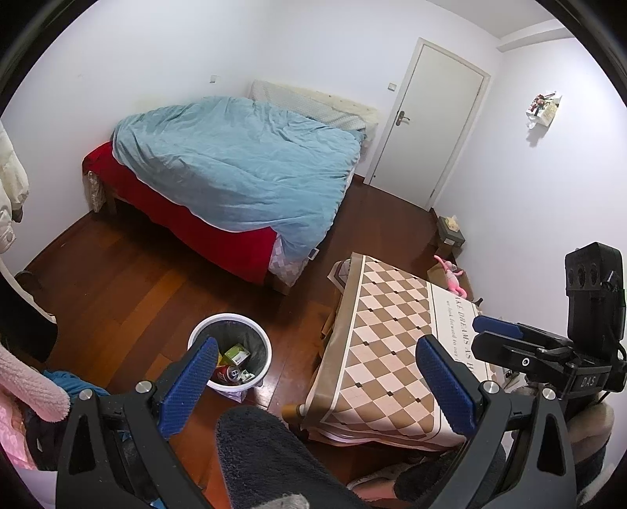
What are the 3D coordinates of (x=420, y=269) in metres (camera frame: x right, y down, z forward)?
(0.824, 0.028, 1.758)

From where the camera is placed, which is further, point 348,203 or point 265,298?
point 348,203

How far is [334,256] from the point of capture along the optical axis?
61.49 inches

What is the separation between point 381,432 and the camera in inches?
17.50

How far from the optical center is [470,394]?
60 mm

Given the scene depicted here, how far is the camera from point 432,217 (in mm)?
2718

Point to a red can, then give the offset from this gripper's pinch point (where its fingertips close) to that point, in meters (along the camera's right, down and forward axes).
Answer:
(228, 374), offset (-0.267, 0.301, 0.524)

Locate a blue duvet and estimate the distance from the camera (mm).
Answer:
[243,168], 886 mm

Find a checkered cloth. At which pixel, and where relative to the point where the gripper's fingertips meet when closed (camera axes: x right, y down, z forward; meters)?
(392,333), offset (0.217, 0.155, 0.502)

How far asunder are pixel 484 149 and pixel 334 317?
2.20 metres

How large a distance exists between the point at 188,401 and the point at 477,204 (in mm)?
2298

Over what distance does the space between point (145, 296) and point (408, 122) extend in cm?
289.0

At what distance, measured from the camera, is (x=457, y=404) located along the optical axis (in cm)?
6.4

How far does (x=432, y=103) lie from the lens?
2.01 m

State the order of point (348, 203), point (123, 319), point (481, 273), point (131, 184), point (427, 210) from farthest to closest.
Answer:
point (427, 210)
point (348, 203)
point (481, 273)
point (131, 184)
point (123, 319)

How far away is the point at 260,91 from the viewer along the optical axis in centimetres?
226.8

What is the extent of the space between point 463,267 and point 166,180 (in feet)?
6.88

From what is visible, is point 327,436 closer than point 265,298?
Yes

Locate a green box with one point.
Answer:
[237,352]

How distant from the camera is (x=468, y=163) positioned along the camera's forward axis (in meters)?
2.03

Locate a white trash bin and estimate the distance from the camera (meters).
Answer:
(263, 342), 0.697 meters

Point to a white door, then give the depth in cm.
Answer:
(431,121), 214.9 cm

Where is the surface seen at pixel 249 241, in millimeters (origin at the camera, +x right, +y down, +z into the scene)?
(-270, -98, 962)
